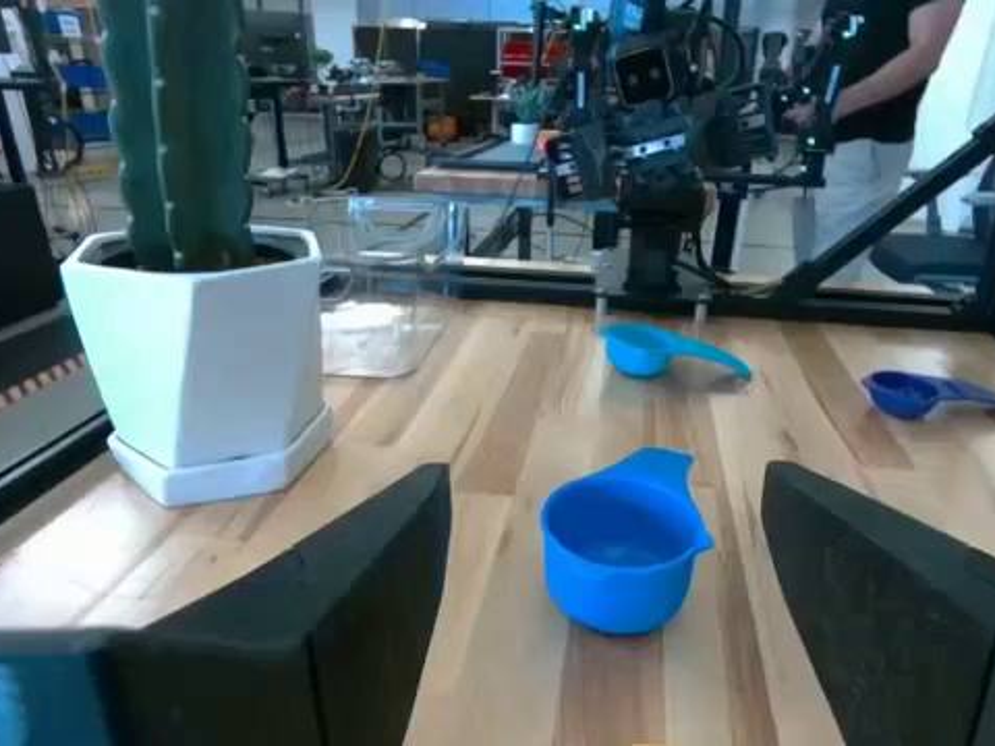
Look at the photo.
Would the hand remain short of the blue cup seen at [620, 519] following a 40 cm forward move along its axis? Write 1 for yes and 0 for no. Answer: 0
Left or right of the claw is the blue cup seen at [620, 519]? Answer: Right
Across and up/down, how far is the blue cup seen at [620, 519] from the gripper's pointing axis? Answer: Right 2.4 cm / down 13.6 cm
